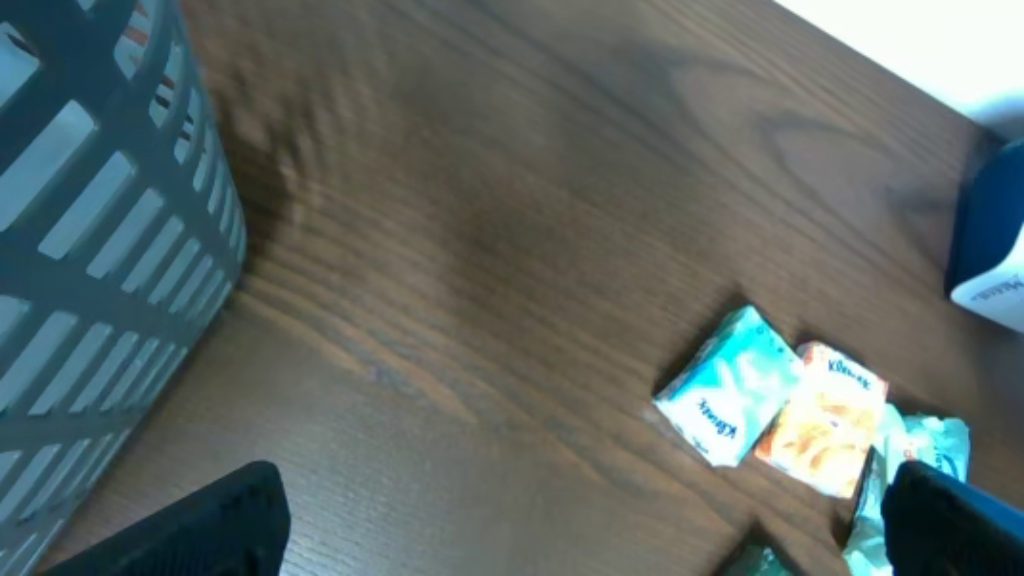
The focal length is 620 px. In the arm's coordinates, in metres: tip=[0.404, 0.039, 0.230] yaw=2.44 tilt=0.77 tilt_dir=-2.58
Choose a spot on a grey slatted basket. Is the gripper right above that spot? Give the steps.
Grey slatted basket: at (102, 201)
Going straight down, the gripper lands at: (443, 462)
Offset right in the picture ~ -0.103 m
Offset up in the picture ~ 0.066 m
Picture right, in the arm's axes = (cos(yaw), sin(yaw)) = (cos(2.44), sin(2.44)) = (-0.764, 0.645)
Picture up, in the arm's axes = (-sin(yaw), cos(yaw)) = (-0.645, -0.764)
Move = offset right * picture right + offset up * picture up = -0.103 * (-0.764, 0.645) + 0.066 * (-0.645, -0.764) = (0.036, -0.117) m
Goal = tip + move = (0.404, 0.039) + (0.036, -0.117) = (0.440, -0.078) m
Distance to move = sqrt(0.036**2 + (-0.117)**2) = 0.122 m
Lined up (within 0.02 m)? 0.122 >= 0.02, so no
